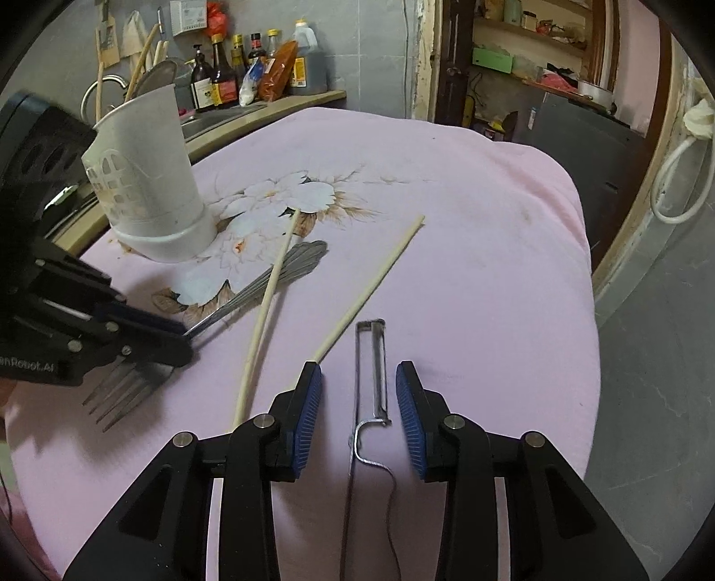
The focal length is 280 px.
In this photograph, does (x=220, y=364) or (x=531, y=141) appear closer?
(x=220, y=364)

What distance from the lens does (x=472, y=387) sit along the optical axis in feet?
0.388

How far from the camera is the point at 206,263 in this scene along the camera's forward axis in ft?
0.572

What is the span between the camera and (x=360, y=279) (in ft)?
0.545

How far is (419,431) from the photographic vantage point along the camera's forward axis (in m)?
0.077

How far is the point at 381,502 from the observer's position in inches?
3.49

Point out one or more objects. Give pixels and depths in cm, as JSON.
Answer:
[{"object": "peeler", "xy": [371, 380], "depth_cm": 12.5}, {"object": "pink cloth", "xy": [469, 215], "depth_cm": 20.6}, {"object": "white holder", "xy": [148, 179], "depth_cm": 13.2}]

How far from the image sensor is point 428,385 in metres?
0.121

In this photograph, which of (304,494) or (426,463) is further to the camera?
(304,494)

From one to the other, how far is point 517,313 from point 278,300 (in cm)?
14.3

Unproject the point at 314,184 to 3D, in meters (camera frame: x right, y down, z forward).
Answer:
(-0.038, -0.106, 0.239)

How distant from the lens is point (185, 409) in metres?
0.113

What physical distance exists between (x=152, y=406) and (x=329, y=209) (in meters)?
0.190

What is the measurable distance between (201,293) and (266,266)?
48mm

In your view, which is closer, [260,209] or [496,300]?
[496,300]

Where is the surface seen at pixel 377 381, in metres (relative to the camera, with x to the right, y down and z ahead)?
(0.011, 0.039, 0.124)

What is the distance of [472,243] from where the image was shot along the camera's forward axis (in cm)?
18.3
